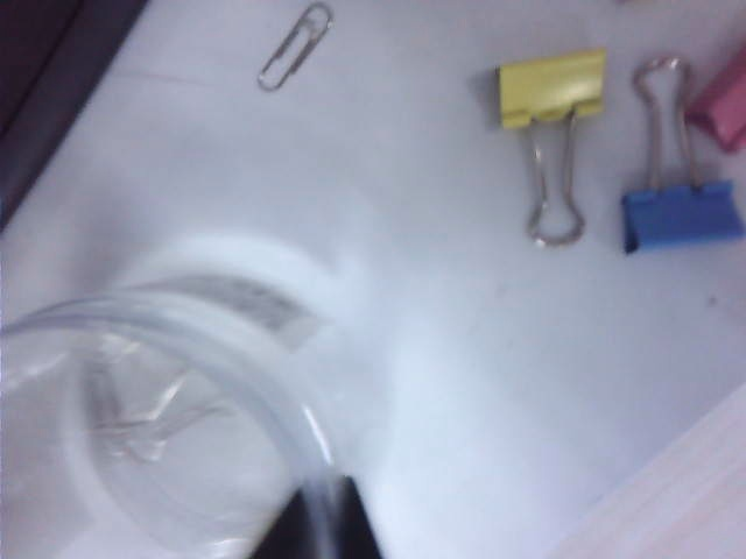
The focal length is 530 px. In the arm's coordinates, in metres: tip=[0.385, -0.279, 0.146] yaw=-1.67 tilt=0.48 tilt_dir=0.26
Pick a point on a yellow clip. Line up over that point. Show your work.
Yellow clip: at (540, 87)
Spot straight below the gripper: (390, 394)
Offset right in the picture ≈ 0.039 m
Offset up in the picture ≈ 0.085 m
Picture right, in the arm's axes = (cos(yaw), sin(yaw)) = (cos(-1.67), sin(-1.67)) = (-0.099, -0.995)
Picture up, in the arm's axes = (-sin(yaw), cos(yaw)) = (0.995, -0.099)
Move = offset right × picture right + offset up × picture up = 0.039 × (-0.099, -0.995) + 0.085 × (0.995, -0.099) = (0.081, -0.047) m
New position = tip + move = (0.385, -0.279) + (0.081, -0.047) = (0.466, -0.326) m
Length of the move = √(0.081² + (-0.047)²) = 0.094 m
Lined up to begin with (within 0.02 m)? 0.094 ≥ 0.02, so no
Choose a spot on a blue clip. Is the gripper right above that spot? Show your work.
Blue clip: at (684, 214)
Spot straight below the gripper: (390, 394)
Offset right in the picture ≈ 0.076 m
Offset up in the picture ≈ 0.055 m
Picture right, in the arm's axes = (cos(yaw), sin(yaw)) = (cos(-1.67), sin(-1.67)) = (-0.099, -0.995)
Picture up, in the arm's axes = (-sin(yaw), cos(yaw)) = (0.995, -0.099)
Move = offset right × picture right + offset up × picture up = 0.076 × (-0.099, -0.995) + 0.055 × (0.995, -0.099) = (0.047, -0.081) m
New position = tip + move = (0.385, -0.279) + (0.047, -0.081) = (0.432, -0.360) m
Length of the move = √(0.047² + (-0.081)²) = 0.094 m
Lined up (within 0.02 m)? 0.094 ≥ 0.02, so no
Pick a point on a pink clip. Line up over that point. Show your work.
Pink clip: at (718, 110)
Spot straight below the gripper: (390, 394)
Offset right in the picture ≈ 0.081 m
Offset up in the picture ≈ 0.079 m
Picture right, in the arm's axes = (cos(yaw), sin(yaw)) = (cos(-1.67), sin(-1.67)) = (-0.099, -0.995)
Picture up, in the arm's axes = (-sin(yaw), cos(yaw)) = (0.995, -0.099)
Move = offset right × picture right + offset up × picture up = 0.081 × (-0.099, -0.995) + 0.079 × (0.995, -0.099) = (0.071, -0.088) m
New position = tip + move = (0.385, -0.279) + (0.071, -0.088) = (0.456, -0.367) m
Length of the move = √(0.071² + (-0.088)²) = 0.113 m
Lined up to begin with (within 0.02 m)? 0.113 ≥ 0.02, so no
